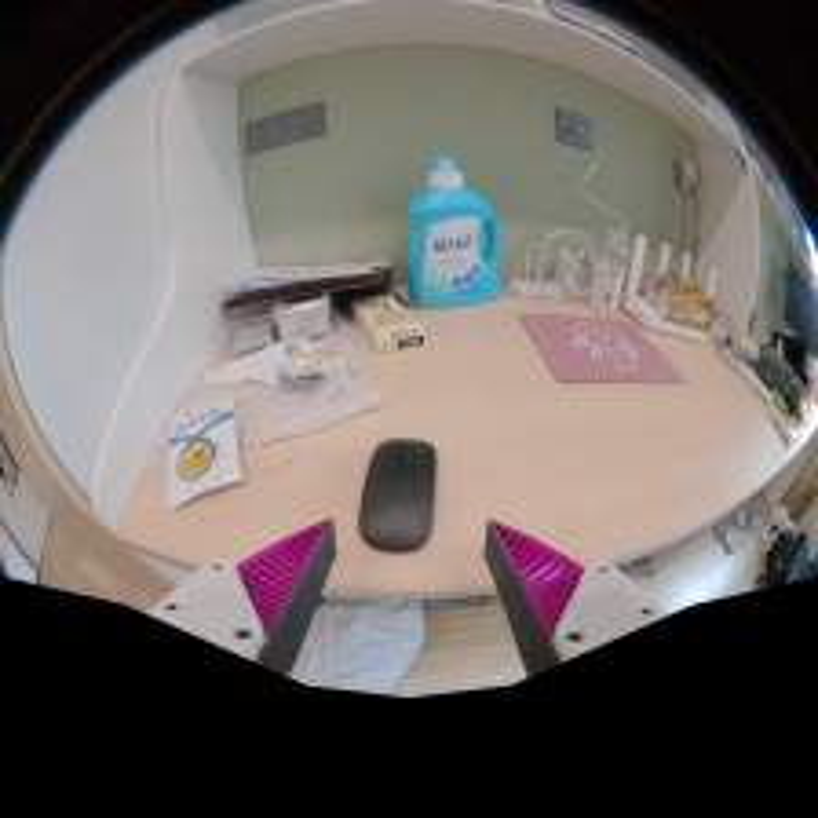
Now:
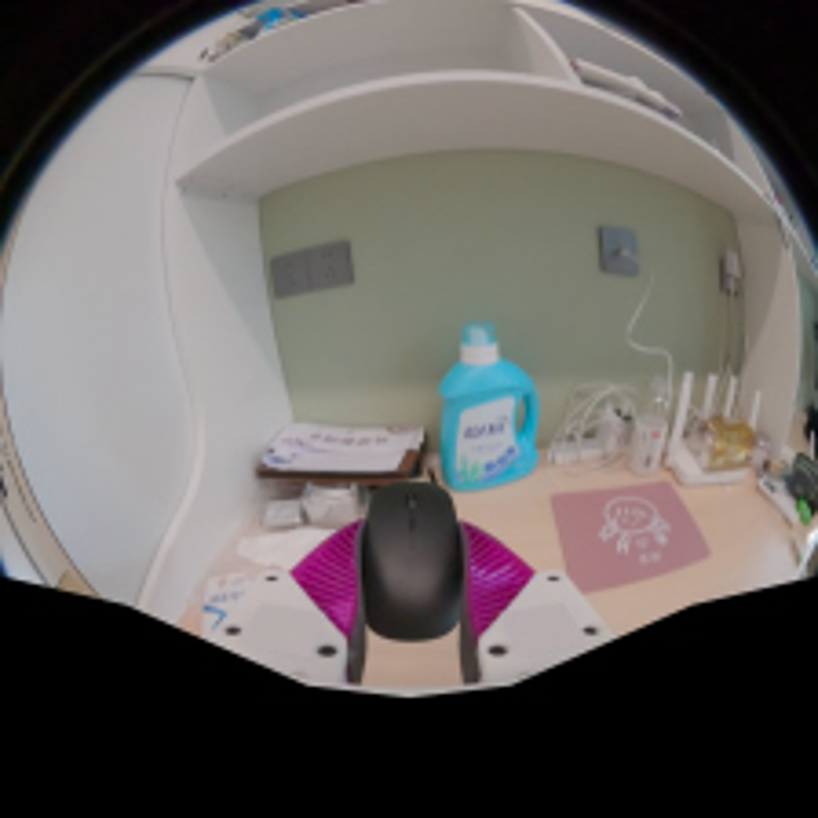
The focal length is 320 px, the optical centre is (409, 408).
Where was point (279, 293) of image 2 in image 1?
[251, 151]
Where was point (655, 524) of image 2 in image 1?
[624, 346]
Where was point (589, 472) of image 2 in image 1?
[552, 303]
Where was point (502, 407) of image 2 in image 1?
[468, 225]
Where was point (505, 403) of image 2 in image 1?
[471, 222]
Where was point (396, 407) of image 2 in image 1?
[361, 241]
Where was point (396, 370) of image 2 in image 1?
[362, 206]
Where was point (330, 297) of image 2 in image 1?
[302, 148]
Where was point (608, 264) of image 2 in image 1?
[564, 136]
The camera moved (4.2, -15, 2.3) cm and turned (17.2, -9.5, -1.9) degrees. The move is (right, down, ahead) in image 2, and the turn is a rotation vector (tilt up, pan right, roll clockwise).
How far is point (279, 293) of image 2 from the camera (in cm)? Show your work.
Match in image 1: (251, 151)
Lens distortion: too large to triangulate
Estimated depth ≈ 58.8 cm
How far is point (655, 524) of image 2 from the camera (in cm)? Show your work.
Match in image 1: (624, 346)
Lens distortion: too large to triangulate
Estimated depth ≈ 36.5 cm
